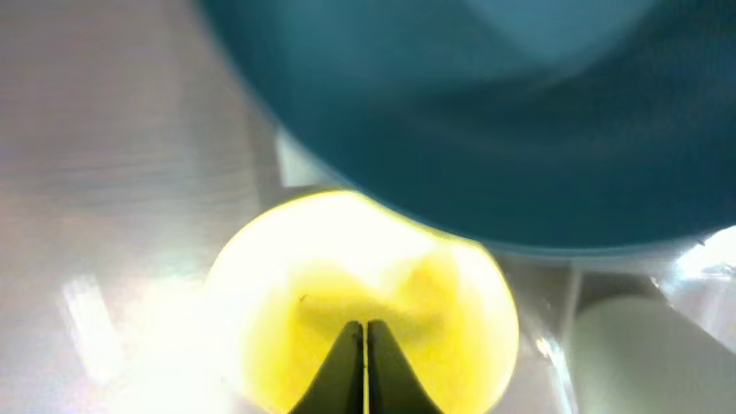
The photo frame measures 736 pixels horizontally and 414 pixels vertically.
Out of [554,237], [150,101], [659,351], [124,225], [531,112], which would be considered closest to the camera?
[554,237]

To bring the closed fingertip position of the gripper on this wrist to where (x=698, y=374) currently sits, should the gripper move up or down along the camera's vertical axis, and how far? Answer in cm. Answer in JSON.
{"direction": "down", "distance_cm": 2.6}

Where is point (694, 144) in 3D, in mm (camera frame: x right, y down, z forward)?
(89, -18, 102)

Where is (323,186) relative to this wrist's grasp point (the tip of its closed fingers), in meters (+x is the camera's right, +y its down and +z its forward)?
(-0.023, -0.045, 0.097)

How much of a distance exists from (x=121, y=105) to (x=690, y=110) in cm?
23.5

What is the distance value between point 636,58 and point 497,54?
4.3 centimetres

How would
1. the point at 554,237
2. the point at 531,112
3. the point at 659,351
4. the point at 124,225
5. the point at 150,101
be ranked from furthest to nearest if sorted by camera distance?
the point at 124,225 > the point at 150,101 > the point at 659,351 > the point at 531,112 > the point at 554,237

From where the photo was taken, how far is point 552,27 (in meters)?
0.129

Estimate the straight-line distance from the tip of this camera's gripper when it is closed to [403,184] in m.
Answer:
0.044

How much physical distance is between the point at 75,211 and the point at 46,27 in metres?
0.100

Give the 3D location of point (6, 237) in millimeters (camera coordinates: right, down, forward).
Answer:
(-231, 19, 235)

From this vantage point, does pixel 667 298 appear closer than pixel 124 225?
Yes

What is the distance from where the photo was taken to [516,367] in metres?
0.218

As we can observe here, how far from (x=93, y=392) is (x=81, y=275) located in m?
0.113

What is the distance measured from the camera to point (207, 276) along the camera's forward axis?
0.737ft

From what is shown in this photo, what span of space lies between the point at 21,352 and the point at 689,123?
0.414m

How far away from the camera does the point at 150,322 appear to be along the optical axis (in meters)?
0.247

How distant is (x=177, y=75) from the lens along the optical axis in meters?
0.178

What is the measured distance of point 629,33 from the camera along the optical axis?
0.397 ft

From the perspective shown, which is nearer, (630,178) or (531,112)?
(630,178)

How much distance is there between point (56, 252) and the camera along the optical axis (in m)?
0.234

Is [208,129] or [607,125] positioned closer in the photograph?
[607,125]

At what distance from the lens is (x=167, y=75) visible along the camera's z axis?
0.588 feet

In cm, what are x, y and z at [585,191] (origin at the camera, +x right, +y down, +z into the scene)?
(6.1, -0.5, 10.5)

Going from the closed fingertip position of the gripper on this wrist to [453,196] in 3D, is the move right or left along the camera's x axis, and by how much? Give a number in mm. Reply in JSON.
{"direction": "right", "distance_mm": 25}

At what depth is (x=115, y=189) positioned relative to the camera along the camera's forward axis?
8.23 inches

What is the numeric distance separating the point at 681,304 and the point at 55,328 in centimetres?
39.1
